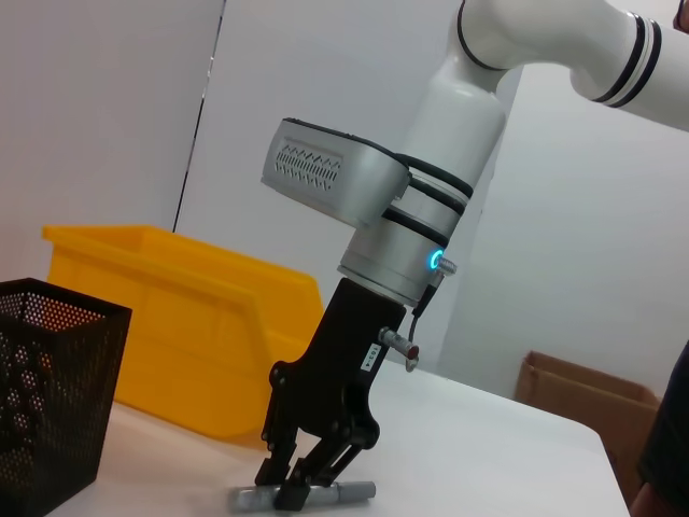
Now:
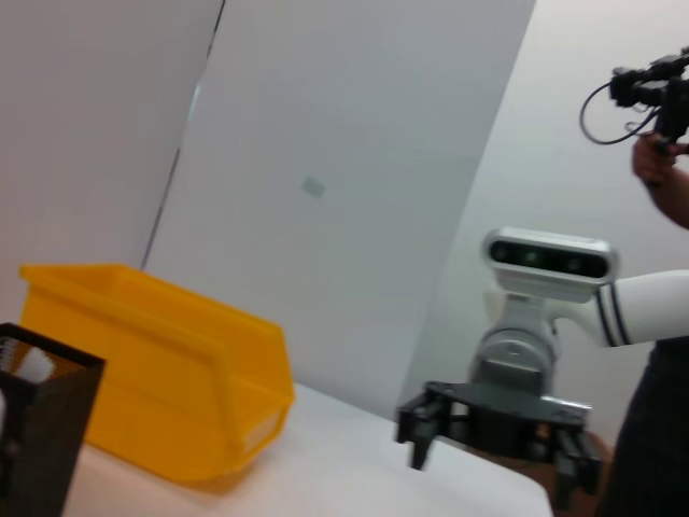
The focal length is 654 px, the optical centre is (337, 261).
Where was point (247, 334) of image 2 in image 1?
[279, 286]
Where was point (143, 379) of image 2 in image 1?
[175, 333]
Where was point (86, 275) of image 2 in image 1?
[111, 234]
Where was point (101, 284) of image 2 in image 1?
[128, 245]
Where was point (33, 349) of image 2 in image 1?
[54, 303]
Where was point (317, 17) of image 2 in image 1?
out of view
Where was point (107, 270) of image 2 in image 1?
[133, 230]
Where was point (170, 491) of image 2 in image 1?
[211, 446]
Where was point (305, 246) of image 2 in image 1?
hidden
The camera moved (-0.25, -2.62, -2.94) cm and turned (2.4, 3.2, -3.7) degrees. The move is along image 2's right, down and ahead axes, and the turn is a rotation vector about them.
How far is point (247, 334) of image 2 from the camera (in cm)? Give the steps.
Match in image 1: (279, 286)
Lens distortion: small
With the camera's turn undone = (279, 286) rotated by (-2.4, -3.2, 3.7) degrees = (239, 309)
Disparity in y = 309 - 334 = -25 px
Pixels from centre = 309 - 261 = 48 px
Depth = (focal length * move down - pixels from centre * move ahead) / disparity = (654 * (-2.62) - 48 * (-2.94)) / (-25) = (-1713.48 - (-141.12)) / (-25) = -1572.36 / (-25) = 62.9 cm
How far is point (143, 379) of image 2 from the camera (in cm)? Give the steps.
Match in image 1: (175, 333)
Lens distortion: small
With the camera's turn undone = (175, 333) rotated by (-2.4, -3.2, 3.7) degrees = (129, 350)
Disparity in y = 350 - 379 = -29 px
Pixels from centre = 350 - 261 = 89 px
Depth = (focal length * move down - pixels from centre * move ahead) / disparity = (654 * (-2.62) - 89 * (-2.94)) / (-29) = (-1713.48 - (-261.66)) / (-29) = -1451.82 / (-29) = 50.1 cm
